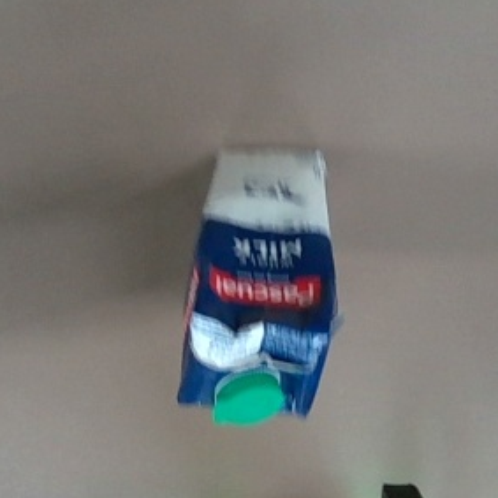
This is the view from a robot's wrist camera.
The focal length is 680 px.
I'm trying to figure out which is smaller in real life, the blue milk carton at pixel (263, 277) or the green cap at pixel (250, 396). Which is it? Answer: the green cap
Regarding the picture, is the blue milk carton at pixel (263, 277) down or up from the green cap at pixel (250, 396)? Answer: up
